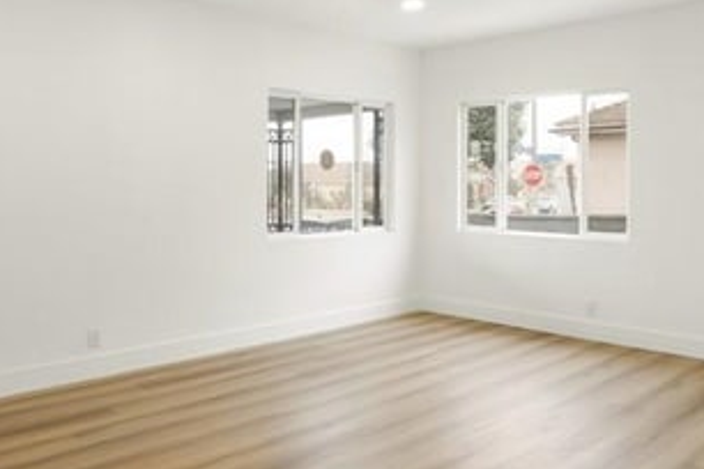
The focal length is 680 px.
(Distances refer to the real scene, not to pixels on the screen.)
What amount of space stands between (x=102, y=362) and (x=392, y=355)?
2226mm

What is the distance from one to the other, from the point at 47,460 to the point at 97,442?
0.98ft

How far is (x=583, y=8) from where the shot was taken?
5.57 metres

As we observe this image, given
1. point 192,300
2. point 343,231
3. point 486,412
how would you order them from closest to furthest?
point 486,412 → point 192,300 → point 343,231

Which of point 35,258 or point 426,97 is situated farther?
point 426,97

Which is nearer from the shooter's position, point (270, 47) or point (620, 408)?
point (620, 408)

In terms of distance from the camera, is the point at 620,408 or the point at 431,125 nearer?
the point at 620,408

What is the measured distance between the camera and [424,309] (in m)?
7.36

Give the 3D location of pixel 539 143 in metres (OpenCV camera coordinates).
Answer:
(1.77, -0.90, 6.64)

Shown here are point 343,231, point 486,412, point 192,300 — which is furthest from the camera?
point 343,231

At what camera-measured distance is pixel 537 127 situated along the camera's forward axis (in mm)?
6607

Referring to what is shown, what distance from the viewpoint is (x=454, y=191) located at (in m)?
7.06

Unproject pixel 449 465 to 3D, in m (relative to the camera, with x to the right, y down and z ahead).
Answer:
(0.46, 1.11, 3.46)

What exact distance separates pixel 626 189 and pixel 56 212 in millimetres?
4581

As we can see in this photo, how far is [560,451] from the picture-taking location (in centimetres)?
369

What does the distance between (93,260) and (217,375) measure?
1.20 metres

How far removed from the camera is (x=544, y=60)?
20.7 feet

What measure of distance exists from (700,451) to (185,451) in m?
2.64

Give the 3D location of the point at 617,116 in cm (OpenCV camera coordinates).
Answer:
(252, -117, 669)

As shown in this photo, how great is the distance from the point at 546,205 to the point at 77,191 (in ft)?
14.2

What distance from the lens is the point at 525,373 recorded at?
512 centimetres

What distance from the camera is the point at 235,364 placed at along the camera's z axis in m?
5.17

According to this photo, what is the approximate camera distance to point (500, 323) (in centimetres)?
677
